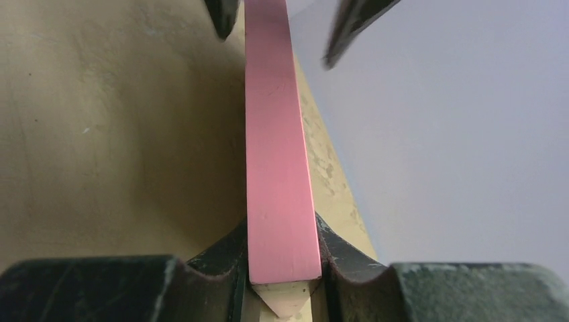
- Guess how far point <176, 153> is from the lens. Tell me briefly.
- The camera is separated from point <176, 153> by 0.326 m.
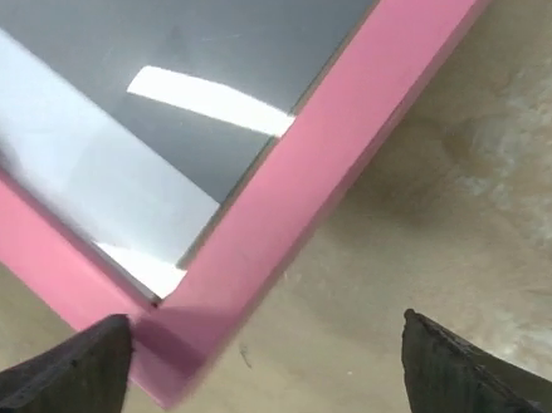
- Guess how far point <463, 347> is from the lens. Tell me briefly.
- The camera is separated from point <463, 347> by 0.112 m.
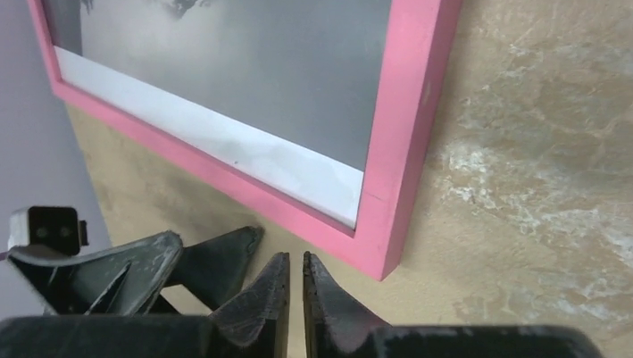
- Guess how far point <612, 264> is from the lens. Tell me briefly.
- The camera is separated from point <612, 264> by 0.154 m.
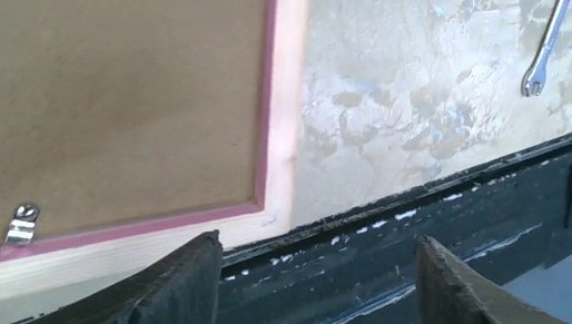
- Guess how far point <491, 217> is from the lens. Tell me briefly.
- The camera is separated from point <491, 217> by 0.363 m.
